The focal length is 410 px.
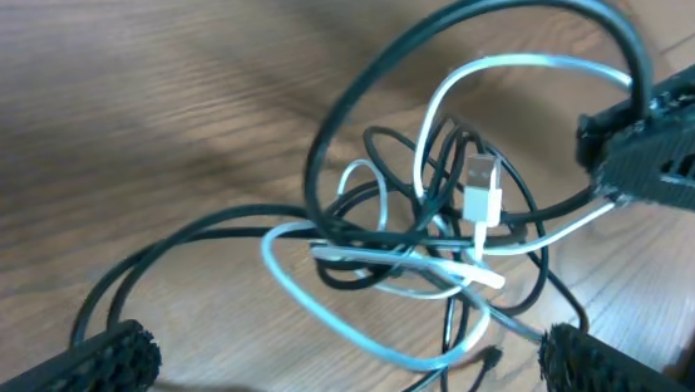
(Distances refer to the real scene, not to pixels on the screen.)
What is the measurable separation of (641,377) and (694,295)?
61.7 centimetres

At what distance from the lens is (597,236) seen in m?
0.475

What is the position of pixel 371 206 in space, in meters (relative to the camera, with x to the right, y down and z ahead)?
(0.021, 0.009, 0.351)

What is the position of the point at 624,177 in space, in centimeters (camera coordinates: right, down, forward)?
(7.5, -0.5, 10.9)

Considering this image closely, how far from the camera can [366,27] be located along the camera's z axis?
1.397ft

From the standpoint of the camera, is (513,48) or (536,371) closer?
(536,371)

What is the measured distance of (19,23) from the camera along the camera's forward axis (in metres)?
0.278

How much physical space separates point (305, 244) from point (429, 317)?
0.122 metres

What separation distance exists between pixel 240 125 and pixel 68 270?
15.4cm

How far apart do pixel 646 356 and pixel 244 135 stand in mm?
486

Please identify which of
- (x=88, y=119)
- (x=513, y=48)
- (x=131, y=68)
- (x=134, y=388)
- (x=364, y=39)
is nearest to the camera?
(x=134, y=388)

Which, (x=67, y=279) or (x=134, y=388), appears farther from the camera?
(x=67, y=279)

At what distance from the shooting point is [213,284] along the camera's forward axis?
0.274 meters

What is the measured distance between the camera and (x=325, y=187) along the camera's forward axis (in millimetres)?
338

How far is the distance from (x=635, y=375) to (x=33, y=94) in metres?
0.337

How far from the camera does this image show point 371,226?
34.5cm

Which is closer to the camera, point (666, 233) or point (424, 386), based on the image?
point (424, 386)

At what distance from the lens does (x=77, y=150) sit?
10.49 inches

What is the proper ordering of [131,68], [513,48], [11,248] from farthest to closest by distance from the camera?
[513,48]
[131,68]
[11,248]

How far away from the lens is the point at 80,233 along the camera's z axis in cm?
25.1

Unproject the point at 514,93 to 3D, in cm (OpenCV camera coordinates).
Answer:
(20.5, -12.5, 49.9)

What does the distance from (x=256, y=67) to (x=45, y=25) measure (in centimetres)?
14.8

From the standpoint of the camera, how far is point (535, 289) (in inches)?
15.67
